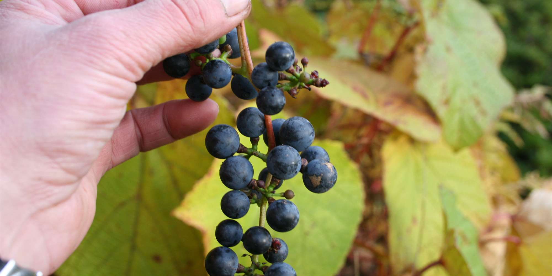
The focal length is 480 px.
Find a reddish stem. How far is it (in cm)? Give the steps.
Position in the image: (244, 47)
Opposite edges: (241, 21), (249, 75)
Span in the image = sqrt((249 - 241)^2 + (75 - 21)^2) = 55 px
Real span: about 1.6 cm
Depth = focal length * real span / span in the image = 480 * 1.6 / 55 = 14.0 cm
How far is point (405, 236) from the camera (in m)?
0.227
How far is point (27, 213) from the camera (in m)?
0.133
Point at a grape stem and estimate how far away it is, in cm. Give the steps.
Position in the image: (267, 118)
Opposite edges: (243, 21), (257, 261)
Span in the image = sqrt((257 - 243)^2 + (261 - 21)^2) = 240 px
Real span: about 6.9 cm
Depth = focal length * real span / span in the image = 480 * 6.9 / 240 = 13.8 cm
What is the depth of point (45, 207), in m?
0.137
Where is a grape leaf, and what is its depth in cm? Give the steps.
Position in the image: (369, 93)
Opposite edges: (260, 38), (440, 129)
Span in the image = sqrt((440 - 260)^2 + (129 - 38)^2) = 202 px
Real span: about 10.0 cm
Depth = focal length * real span / span in the image = 480 * 10.0 / 202 = 23.8 cm
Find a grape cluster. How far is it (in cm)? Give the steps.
Position in the image: (240, 76)
Opposite edges: (162, 64), (328, 82)
Span in the image = sqrt((328 - 162)^2 + (82 - 64)^2) = 167 px
Real span: about 4.8 cm
Depth = focal length * real span / span in the image = 480 * 4.8 / 167 = 13.8 cm
